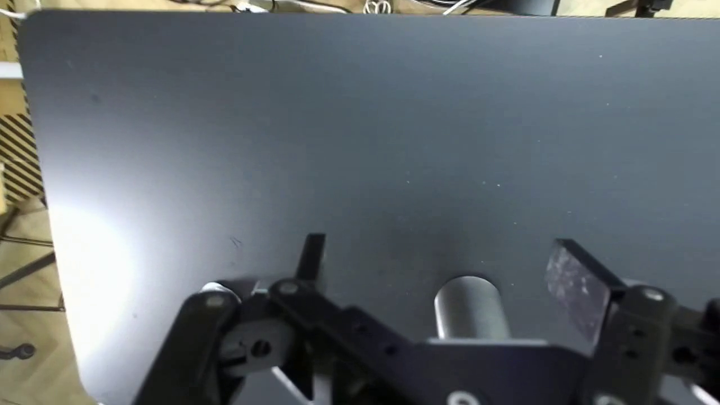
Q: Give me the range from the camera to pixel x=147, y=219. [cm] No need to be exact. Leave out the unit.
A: 65
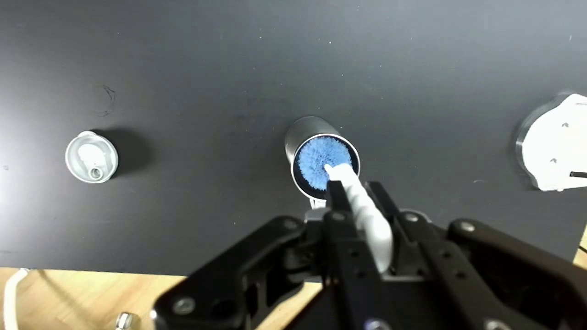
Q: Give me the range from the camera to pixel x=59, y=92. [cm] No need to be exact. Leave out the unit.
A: 58
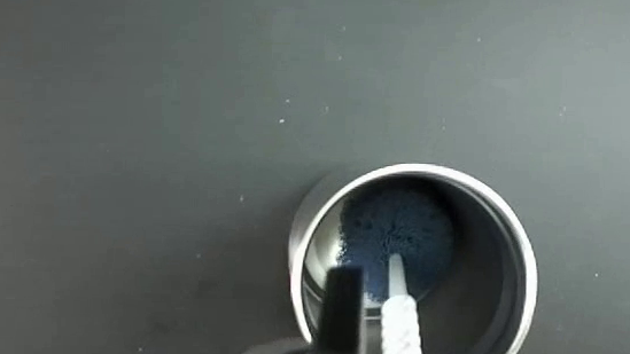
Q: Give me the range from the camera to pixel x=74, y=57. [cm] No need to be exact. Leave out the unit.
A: 51
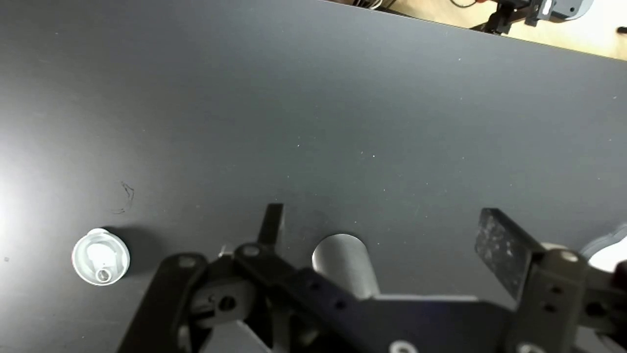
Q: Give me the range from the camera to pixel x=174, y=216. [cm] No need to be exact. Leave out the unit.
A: 59
